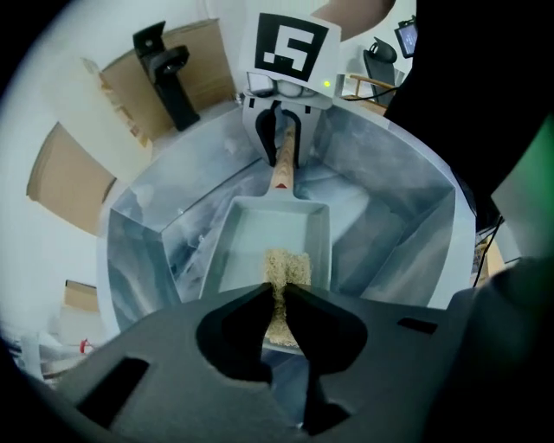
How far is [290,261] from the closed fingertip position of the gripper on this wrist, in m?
0.018

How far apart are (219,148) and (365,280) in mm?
337

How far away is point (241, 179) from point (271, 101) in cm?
18.4

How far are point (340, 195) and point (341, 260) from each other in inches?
4.90

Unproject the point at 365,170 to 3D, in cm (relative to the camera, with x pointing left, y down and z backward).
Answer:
(-16.3, -9.0, -20.7)

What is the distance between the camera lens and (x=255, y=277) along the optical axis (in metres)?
0.185

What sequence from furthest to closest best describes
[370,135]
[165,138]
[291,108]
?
1. [165,138]
2. [370,135]
3. [291,108]

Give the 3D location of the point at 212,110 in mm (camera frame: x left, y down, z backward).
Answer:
(133, -225, -205)

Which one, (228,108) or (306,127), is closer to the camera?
(306,127)

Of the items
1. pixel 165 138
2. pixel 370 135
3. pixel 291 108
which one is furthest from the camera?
pixel 165 138

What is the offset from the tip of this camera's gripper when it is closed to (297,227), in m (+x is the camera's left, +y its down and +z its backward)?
(-0.025, -0.041, -0.104)

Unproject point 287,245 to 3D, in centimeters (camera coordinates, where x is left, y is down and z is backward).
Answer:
(-1.6, 4.0, -20.2)

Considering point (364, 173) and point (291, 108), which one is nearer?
point (291, 108)

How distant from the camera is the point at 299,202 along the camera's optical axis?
20.0 cm

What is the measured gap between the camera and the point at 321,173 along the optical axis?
265mm

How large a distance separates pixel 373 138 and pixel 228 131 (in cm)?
24.7

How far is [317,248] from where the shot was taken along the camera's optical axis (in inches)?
7.60

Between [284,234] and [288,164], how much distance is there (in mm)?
118

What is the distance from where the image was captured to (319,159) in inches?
11.13

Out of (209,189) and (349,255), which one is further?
(209,189)

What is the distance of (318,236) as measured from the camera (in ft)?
0.660

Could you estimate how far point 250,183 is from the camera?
277 millimetres

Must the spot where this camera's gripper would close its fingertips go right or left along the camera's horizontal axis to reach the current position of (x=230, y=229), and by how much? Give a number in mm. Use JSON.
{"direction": "left", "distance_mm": 87}

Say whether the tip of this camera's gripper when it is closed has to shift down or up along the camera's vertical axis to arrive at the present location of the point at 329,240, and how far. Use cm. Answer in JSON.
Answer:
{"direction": "up", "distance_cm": 2.7}

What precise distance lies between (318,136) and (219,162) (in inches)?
8.36

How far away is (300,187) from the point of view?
25.5cm

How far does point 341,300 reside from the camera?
64 mm
